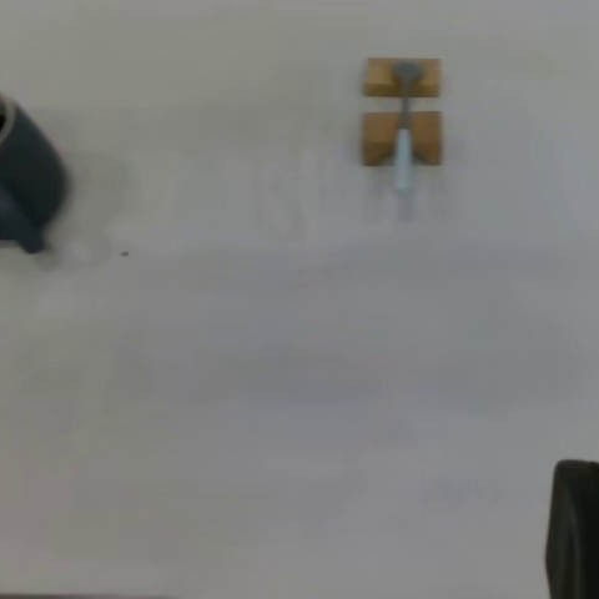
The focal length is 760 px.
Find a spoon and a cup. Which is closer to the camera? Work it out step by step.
Spoon: at (401, 141), depth ≈ 56.2 cm
Cup: at (3, 174), depth ≈ 50.0 cm
Comparison: 50.0 < 56.2
Answer: cup
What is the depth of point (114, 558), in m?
0.456
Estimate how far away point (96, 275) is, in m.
0.555
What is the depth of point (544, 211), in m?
0.559
